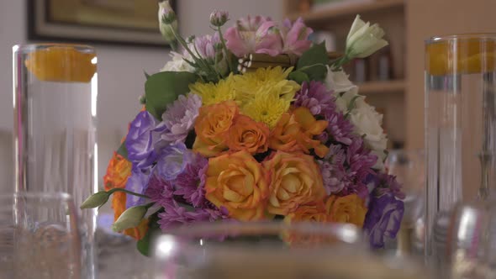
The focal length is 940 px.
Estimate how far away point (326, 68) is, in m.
0.891
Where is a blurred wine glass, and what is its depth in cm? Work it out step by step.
Position in the image: (413, 198)
Opposite edges: (408, 150), (412, 254)
Apparent size = √((412 − 408)² + (254 − 150)²) = 104 px
Physical size ≈ 14.3 cm
Distance from the camera = focal length × physical size / apparent size = 940 × 14.3 / 104 = 129.2 cm
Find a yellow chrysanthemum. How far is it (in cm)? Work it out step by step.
Position in the image: (264, 81)
Opposite edges: (234, 85), (295, 81)
Apparent size = √((295 − 234)² + (85 − 81)²) = 61 px
Physical size ≈ 5.6 cm
Distance from the camera = focal length × physical size / apparent size = 940 × 5.6 / 61 = 86.3 cm
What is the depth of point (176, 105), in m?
0.855
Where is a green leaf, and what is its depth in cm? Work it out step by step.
Position in the image: (166, 90)
Opposite edges: (145, 106), (189, 72)
Apparent size = √((189 − 145)² + (106 − 72)²) = 56 px
Physical size ≈ 5.1 cm
Distance from the camera = focal length × physical size / apparent size = 940 × 5.1 / 56 = 85.6 cm
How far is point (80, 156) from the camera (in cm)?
93.5
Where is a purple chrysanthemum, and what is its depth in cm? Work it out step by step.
Position in the image: (187, 215)
Opposite edges: (159, 217), (227, 213)
Apparent size = √((227 − 159)² + (217 − 213)²) = 68 px
Physical size ≈ 5.9 cm
Distance from the camera = focal length × physical size / apparent size = 940 × 5.9 / 68 = 81.6 cm
